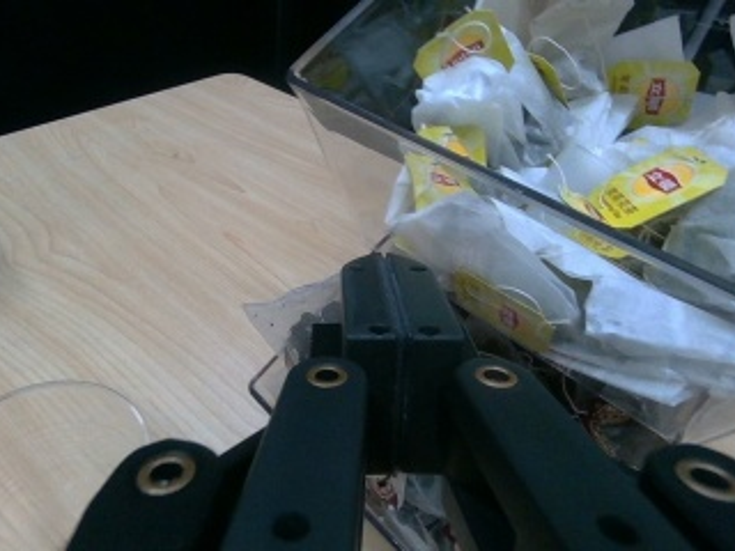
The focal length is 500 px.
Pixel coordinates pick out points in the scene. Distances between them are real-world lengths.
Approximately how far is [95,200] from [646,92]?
0.391 meters

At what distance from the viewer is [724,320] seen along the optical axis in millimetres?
117

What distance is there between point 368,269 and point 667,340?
0.239 feet

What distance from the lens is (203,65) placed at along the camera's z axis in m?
1.188

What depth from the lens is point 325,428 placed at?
0.204 ft

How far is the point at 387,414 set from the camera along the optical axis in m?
0.082

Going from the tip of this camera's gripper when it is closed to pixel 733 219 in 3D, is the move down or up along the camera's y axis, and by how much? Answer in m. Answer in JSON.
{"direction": "up", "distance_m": 0.021}

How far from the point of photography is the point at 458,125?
160 millimetres

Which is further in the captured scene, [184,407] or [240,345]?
[240,345]

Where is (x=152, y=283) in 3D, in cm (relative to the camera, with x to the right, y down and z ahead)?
(-15.1, 0.6, 33.9)

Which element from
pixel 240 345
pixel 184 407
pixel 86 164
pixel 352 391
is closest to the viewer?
pixel 352 391

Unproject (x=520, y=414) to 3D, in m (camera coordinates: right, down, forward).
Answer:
(0.020, 0.018, 0.066)

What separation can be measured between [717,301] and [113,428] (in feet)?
0.877

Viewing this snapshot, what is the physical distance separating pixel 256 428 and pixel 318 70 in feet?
0.658

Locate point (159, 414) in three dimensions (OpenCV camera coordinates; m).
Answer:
(-0.114, 0.076, 0.266)

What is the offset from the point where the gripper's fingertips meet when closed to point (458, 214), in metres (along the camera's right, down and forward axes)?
(0.023, -0.022, 0.021)

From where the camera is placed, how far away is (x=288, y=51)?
4.503ft

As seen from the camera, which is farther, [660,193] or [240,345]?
[240,345]

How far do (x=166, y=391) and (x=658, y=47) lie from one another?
0.939 feet

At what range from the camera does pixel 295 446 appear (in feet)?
0.193

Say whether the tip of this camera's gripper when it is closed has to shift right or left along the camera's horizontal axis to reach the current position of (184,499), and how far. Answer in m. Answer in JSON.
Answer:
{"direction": "left", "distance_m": 0.021}

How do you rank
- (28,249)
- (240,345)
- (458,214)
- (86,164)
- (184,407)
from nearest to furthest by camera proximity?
(458,214)
(184,407)
(240,345)
(28,249)
(86,164)

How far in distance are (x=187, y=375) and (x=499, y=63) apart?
232mm

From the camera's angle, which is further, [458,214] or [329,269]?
[329,269]

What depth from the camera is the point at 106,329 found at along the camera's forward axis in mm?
304

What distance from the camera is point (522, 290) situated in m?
0.140

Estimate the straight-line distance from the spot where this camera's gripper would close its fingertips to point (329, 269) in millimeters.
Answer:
266
